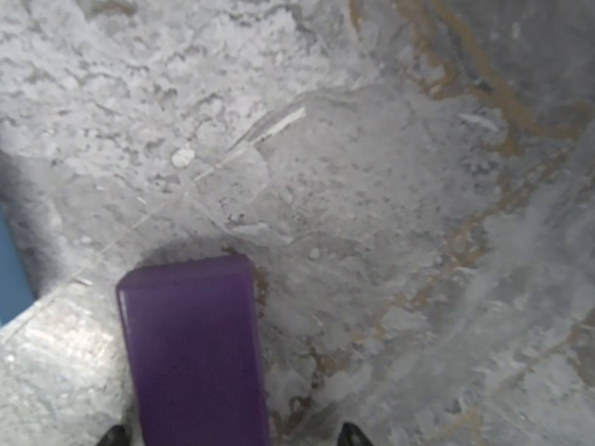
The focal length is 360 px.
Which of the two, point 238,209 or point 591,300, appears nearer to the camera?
point 238,209

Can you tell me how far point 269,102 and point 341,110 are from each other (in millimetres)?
18

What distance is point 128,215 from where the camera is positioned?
8.2 cm

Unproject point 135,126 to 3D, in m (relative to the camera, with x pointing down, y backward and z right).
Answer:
(-0.021, -0.080, -0.038)

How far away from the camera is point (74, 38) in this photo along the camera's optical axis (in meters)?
0.07

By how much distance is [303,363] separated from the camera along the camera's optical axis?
9.6 cm

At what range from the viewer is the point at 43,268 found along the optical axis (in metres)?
0.08

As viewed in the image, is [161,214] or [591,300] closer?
[161,214]

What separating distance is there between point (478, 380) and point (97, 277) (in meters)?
0.11

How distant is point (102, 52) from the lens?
76mm

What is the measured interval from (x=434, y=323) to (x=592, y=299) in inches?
1.74

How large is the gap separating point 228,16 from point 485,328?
0.329ft

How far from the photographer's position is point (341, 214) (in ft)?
0.31

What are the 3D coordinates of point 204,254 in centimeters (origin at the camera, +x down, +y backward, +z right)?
(0.7, -8.7, -2.4)

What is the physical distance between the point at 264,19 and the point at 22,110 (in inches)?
2.32

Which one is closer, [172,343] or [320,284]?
[172,343]

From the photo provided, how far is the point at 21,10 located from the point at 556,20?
0.12m

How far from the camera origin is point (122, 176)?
0.08 metres

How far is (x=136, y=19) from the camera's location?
77 millimetres

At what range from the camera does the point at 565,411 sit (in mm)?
115

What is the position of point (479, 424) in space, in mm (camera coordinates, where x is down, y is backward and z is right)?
(55, -110, 51)
